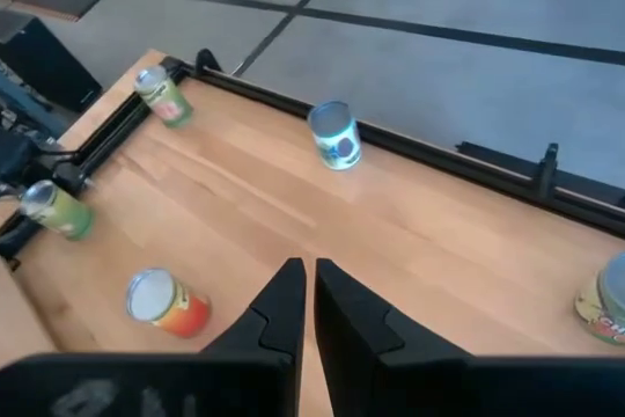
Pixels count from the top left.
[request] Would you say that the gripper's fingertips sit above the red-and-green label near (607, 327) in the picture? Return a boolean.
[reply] True
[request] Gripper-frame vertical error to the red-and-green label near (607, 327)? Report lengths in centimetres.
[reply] 16.8 down
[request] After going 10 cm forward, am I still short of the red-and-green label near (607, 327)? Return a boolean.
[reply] True
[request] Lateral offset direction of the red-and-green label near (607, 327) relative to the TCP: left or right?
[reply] right
